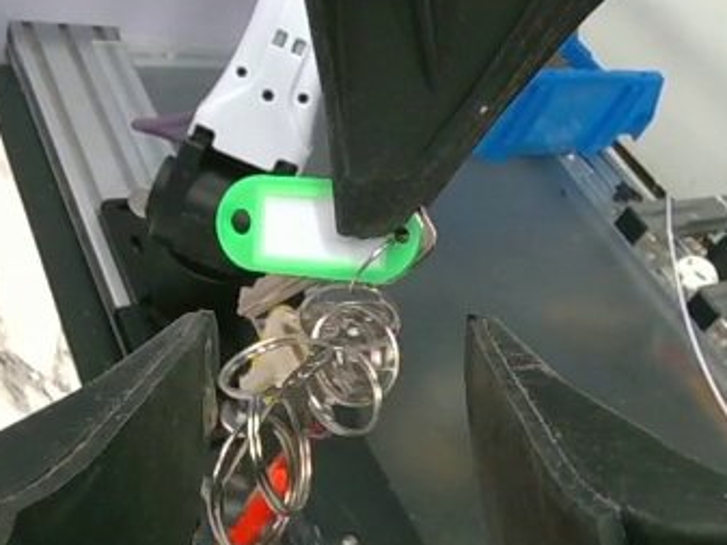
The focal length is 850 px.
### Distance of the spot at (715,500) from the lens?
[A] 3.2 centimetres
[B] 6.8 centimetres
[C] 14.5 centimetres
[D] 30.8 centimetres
B

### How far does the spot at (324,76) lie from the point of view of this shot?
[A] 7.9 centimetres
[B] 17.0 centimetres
B

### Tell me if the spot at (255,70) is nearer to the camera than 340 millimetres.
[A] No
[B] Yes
A

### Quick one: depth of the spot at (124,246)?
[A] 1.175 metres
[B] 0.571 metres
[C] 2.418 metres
B

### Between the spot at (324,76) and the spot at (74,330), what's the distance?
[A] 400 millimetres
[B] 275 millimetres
A

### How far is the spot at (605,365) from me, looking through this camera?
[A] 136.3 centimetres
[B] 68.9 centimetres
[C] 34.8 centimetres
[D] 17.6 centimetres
B

